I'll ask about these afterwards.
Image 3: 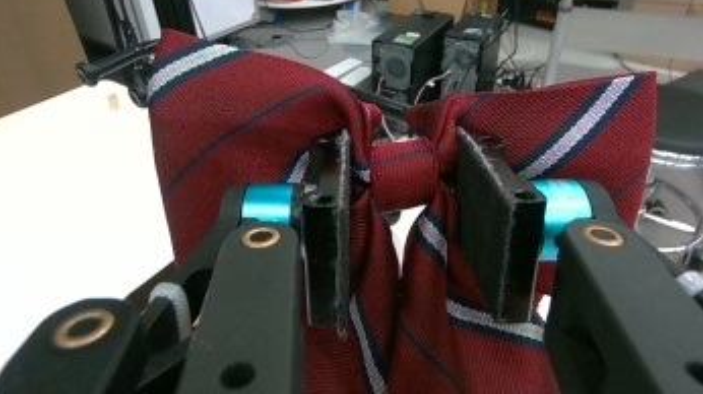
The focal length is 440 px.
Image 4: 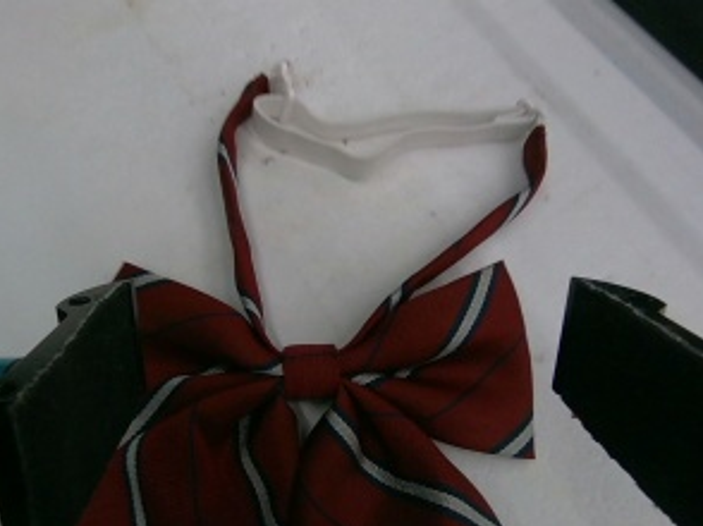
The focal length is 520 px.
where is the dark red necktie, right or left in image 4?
left

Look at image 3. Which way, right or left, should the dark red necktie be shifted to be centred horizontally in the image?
right

